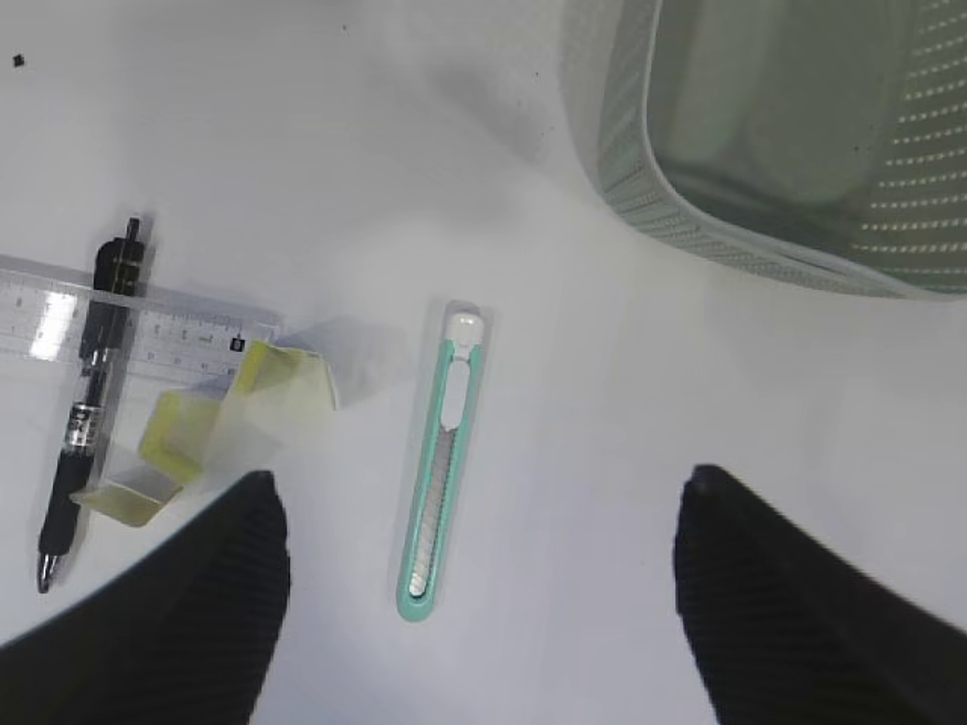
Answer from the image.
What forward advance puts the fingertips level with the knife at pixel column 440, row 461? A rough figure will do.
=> Around 6in to go.
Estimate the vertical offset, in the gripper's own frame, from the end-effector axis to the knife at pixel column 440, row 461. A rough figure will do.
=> Shift 4in down.
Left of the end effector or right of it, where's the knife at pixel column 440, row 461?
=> Left, as far as I can tell.
